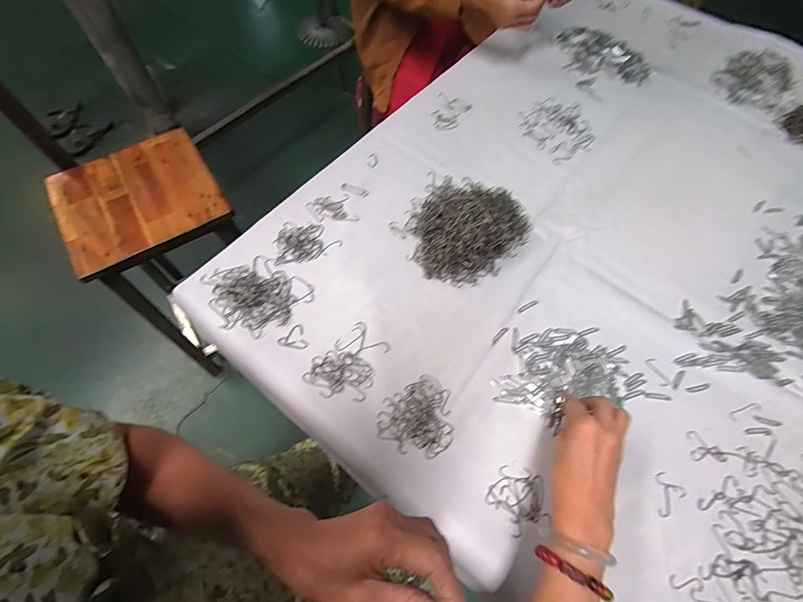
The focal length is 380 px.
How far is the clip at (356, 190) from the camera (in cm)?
62.2
